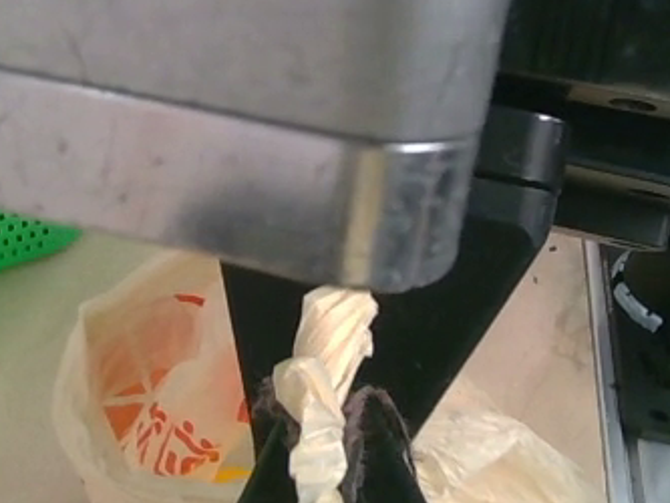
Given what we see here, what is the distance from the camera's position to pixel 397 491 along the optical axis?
7.5 centimetres

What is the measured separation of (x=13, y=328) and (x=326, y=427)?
38.8 cm

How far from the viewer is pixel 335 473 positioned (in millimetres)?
80

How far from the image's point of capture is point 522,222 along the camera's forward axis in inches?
3.93

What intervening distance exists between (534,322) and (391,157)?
0.459 meters

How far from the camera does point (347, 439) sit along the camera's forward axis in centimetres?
8.6

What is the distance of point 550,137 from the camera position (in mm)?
98

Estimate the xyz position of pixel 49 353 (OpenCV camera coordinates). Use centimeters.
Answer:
(-15.4, 5.4, 42.6)

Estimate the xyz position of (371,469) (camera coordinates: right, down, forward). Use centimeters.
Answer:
(0.3, 2.1, 7.8)

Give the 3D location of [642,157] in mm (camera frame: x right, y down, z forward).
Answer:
(43, -13, 110)

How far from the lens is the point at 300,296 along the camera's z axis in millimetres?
108

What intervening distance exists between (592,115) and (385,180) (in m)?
0.073

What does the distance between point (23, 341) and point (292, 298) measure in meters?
0.362

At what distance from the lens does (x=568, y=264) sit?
0.524 metres

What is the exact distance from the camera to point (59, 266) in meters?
0.465

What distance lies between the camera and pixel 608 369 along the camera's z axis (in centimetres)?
47.0

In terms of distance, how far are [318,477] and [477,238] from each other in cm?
3.8
